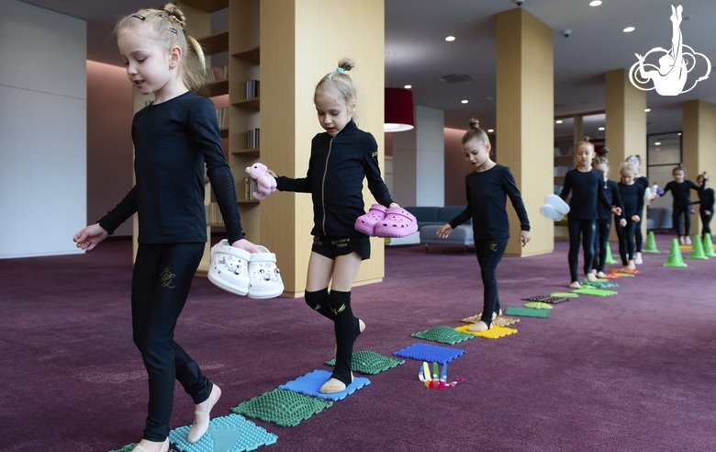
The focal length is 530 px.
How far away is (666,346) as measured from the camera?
2.91 m

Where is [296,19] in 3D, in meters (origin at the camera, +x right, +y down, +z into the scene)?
(-0.52, -1.72, 4.47)

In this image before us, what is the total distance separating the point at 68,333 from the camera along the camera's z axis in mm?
3197

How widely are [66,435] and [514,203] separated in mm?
2602

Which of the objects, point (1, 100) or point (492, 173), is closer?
point (492, 173)

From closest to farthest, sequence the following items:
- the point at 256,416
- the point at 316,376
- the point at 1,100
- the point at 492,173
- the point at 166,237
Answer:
the point at 166,237 → the point at 256,416 → the point at 316,376 → the point at 492,173 → the point at 1,100

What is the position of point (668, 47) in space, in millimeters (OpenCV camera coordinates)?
(5888, -3383, 10125)

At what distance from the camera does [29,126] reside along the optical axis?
7.87 metres

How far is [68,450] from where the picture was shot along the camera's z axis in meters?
1.64

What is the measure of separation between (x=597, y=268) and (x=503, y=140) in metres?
3.15

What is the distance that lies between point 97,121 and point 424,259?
808cm

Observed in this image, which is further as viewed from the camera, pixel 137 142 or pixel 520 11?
pixel 520 11

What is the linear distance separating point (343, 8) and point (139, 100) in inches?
119

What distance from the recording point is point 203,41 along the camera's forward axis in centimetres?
589

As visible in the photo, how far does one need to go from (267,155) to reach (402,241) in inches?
266

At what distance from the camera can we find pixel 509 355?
8.99ft

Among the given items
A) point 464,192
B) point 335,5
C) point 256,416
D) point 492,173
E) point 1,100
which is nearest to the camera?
point 256,416

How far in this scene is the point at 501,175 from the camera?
3289 millimetres

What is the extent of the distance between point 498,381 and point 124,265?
606 centimetres

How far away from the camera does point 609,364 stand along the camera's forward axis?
8.48 feet

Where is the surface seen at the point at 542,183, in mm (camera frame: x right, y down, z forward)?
(3049, -707, 8852)

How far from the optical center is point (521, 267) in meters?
6.84

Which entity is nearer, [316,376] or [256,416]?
[256,416]
